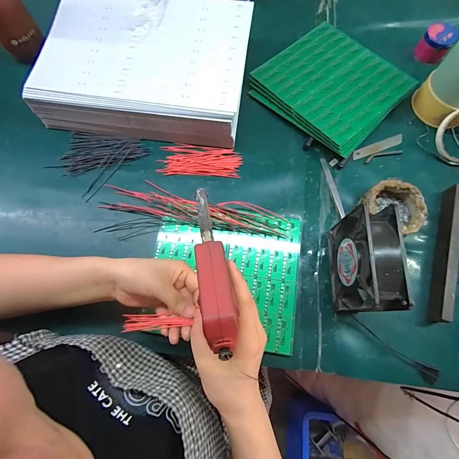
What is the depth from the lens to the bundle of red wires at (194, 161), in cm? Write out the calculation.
Opposite edges: (158, 160), (242, 163)
Real size across the view ≈ 14.1 cm
Apparent size = √((242 - 158)² + (163 - 160)²) = 84 px
Focal length ≈ 280 px
Distance = focal length × real size / apparent size = 280 × 14.1 / 84 = 47.0 cm
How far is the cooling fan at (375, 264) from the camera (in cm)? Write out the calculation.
Opposite edges: (362, 203), (362, 311)
Real size across the view ≈ 13.9 cm
Apparent size = 311 - 203 = 108 px
Distance = focal length × real size / apparent size = 280 × 13.9 / 108 = 36.0 cm
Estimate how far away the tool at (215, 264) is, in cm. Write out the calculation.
Opposite edges: (200, 188), (226, 359)
Real size across the view ≈ 16.5 cm
Apparent size = √((226 - 200)² + (359 - 188)²) = 173 px
Distance = focal length × real size / apparent size = 280 × 16.5 / 173 = 26.7 cm
